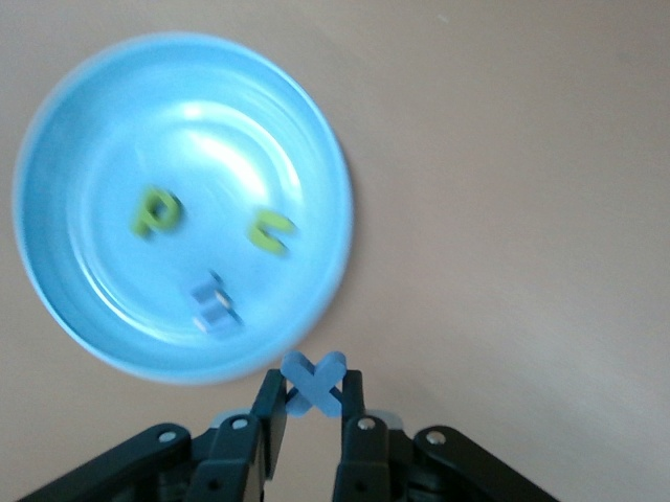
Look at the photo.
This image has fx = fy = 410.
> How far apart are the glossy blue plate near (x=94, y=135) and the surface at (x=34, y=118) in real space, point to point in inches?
2.0 inches.
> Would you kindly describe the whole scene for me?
The view looks down on a plain surface with a shiny, round blue dish on the left. Inside the dish are two green letter-like pieces and one blue piece. At the bottom, a black gripper is holding a blue X-shaped piece, and the right side of the surface is empty.
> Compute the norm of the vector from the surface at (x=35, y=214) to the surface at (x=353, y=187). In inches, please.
7.6 inches.
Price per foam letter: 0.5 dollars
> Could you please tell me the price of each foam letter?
0.5 dollars
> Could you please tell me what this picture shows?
A black two-fingered gripper holds a blue X-shaped piece beside a round blue dish containing a few small green and blue pieces.
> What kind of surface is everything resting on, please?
It is a plain, smooth beige-grey surface.
